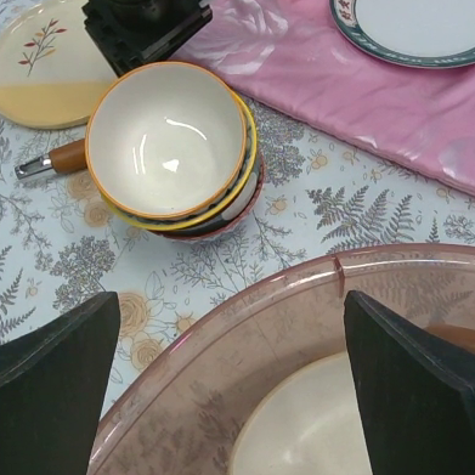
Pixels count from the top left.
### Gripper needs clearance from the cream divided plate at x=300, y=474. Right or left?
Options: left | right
left

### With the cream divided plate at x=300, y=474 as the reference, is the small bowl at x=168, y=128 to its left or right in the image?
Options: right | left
left

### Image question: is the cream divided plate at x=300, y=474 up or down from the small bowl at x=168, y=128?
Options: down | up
down

